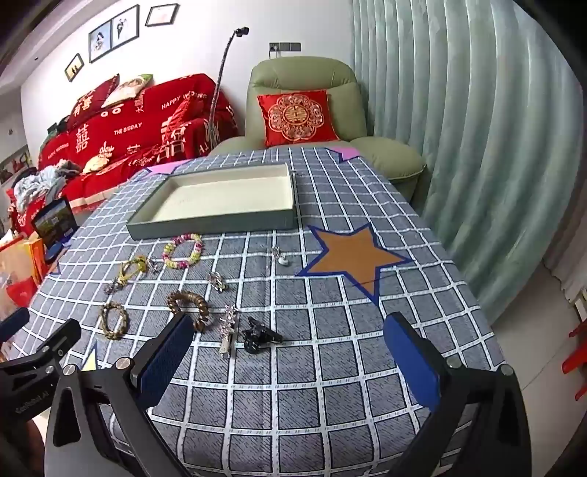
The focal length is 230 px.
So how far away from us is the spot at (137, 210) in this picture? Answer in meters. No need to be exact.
0.35 m
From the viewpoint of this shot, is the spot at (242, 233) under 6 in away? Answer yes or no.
no
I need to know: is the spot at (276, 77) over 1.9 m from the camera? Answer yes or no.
no
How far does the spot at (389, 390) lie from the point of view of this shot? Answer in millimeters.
160 mm
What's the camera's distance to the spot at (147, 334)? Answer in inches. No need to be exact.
8 in
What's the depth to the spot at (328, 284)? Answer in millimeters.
258 mm
